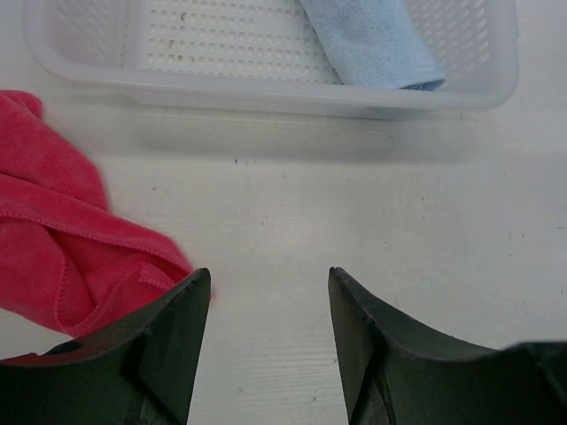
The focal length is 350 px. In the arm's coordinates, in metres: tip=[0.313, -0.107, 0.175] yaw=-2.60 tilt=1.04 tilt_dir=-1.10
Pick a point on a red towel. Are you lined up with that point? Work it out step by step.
Red towel: at (80, 267)
Going straight down, the gripper lands at: (254, 277)
Offset right in the image ~ -0.137 m
Offset up in the image ~ 0.008 m
Image right, in the arm's axes = (cos(yaw), sin(yaw)) = (cos(-2.60), sin(-2.60)) = (-0.857, -0.516)
Image up, in the arm's axes = (-sin(yaw), cos(yaw)) = (0.516, -0.857)
Move = offset right * image right + offset up * image up = -0.137 * (-0.857, -0.516) + 0.008 * (0.516, -0.857) = (0.122, 0.064) m
New position = tip + move = (0.313, -0.107) + (0.122, 0.064) = (0.435, -0.043) m
Length of the move = sqrt(0.122**2 + 0.064**2) = 0.138 m
Lined up (within 0.02 m)? 0.138 >= 0.02, so no
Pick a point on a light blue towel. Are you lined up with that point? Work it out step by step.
Light blue towel: at (375, 48)
Going straight down, the gripper lands at: (254, 277)
Offset right in the image ~ 0.099 m
Offset up in the image ~ 0.197 m
Image right, in the arm's axes = (cos(yaw), sin(yaw)) = (cos(-2.60), sin(-2.60)) = (-0.857, -0.516)
Image up, in the arm's axes = (-sin(yaw), cos(yaw)) = (0.516, -0.857)
Move = offset right * image right + offset up * image up = 0.099 * (-0.857, -0.516) + 0.197 * (0.516, -0.857) = (0.017, -0.220) m
New position = tip + move = (0.313, -0.107) + (0.017, -0.220) = (0.330, -0.327) m
Length of the move = sqrt(0.017**2 + (-0.220)**2) = 0.221 m
Lined up (within 0.02 m)? 0.221 >= 0.02, so no
